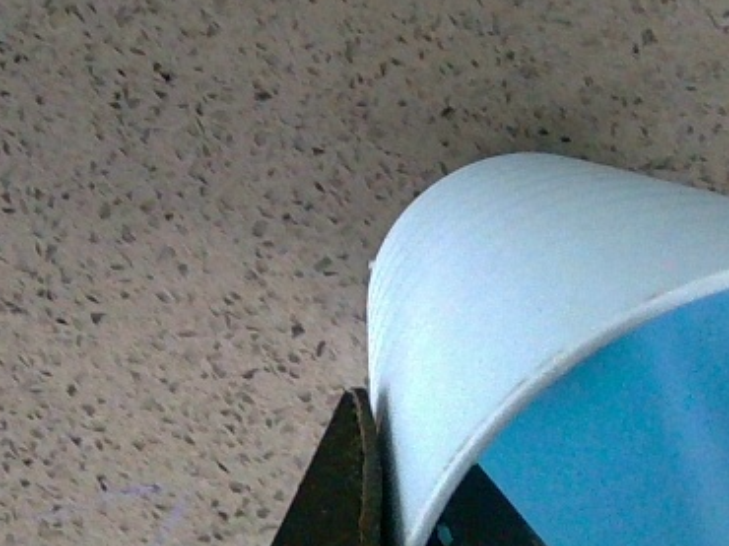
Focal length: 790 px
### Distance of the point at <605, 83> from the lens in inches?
6.5 inches

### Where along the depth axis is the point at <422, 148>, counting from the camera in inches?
6.4 inches

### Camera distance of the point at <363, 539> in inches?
2.9 inches

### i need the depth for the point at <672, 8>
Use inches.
6.6 inches

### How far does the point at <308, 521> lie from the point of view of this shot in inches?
2.9 inches

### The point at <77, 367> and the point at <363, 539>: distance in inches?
4.1 inches

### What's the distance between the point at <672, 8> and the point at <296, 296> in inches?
3.9 inches

